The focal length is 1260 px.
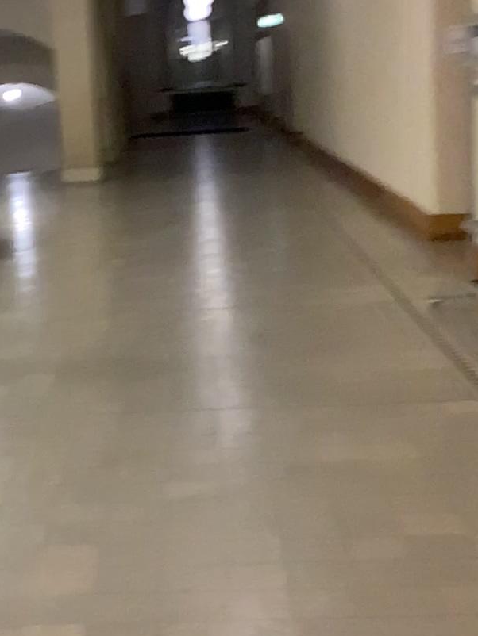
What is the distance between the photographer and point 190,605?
3.69 m

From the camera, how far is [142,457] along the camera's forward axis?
4981 mm

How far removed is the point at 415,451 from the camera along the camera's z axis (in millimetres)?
4974

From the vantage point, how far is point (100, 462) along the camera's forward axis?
4.93m
